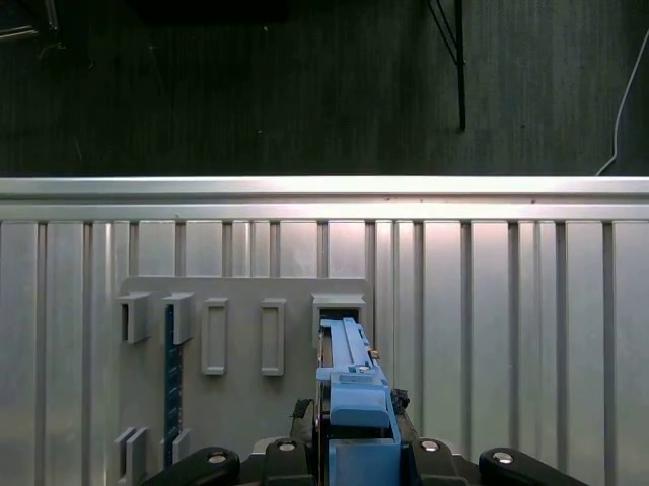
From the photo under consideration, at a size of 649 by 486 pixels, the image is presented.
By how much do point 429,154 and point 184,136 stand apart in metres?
0.707

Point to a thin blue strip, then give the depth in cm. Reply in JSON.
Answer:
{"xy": [170, 375], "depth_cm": 30.5}

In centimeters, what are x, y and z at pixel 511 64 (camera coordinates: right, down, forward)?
(54.9, -53.9, 116.7)

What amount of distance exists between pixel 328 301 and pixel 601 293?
0.230 m

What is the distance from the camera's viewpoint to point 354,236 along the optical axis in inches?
13.11

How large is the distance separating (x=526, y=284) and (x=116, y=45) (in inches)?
50.96

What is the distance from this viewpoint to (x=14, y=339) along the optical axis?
33.2 cm

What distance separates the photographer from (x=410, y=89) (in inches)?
45.53

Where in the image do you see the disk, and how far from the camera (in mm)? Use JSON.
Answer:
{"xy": [352, 390], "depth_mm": 127}

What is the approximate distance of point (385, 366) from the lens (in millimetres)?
328

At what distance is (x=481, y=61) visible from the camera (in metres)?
1.166

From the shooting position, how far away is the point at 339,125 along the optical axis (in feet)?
3.774

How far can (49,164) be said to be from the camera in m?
1.154

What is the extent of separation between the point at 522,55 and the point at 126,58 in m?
1.162

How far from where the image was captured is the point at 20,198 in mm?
336

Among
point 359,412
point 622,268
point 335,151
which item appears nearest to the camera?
point 359,412

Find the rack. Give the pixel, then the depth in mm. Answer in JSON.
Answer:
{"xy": [243, 405], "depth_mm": 322}

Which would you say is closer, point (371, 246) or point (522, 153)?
point (371, 246)

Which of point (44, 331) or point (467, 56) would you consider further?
point (467, 56)

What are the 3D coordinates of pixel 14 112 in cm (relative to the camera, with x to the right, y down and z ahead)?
(-90.6, -39.4, 115.8)
